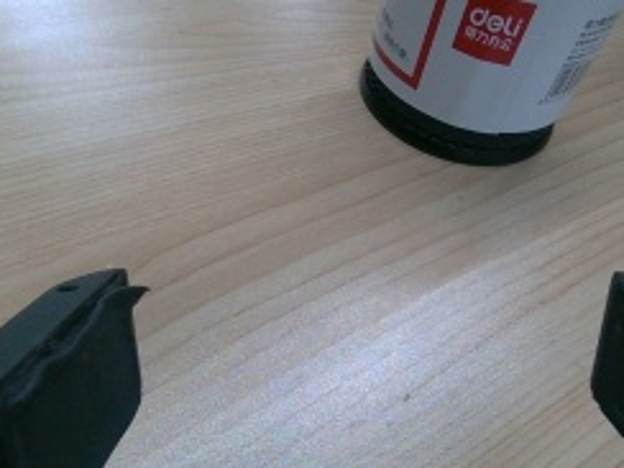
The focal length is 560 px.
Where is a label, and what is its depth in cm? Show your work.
Pixel: (484, 60)
Edges: (374, 66), (586, 66)
Apparent span = 586 - 374 = 212 px
Actual span ≈ 7.3 cm
Distance from the camera = focal length × actual span / apparent span = 560 × 7.3 / 212 = 19.3 cm
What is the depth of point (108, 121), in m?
0.194
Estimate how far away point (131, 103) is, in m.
0.202
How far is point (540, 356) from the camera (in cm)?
16.6
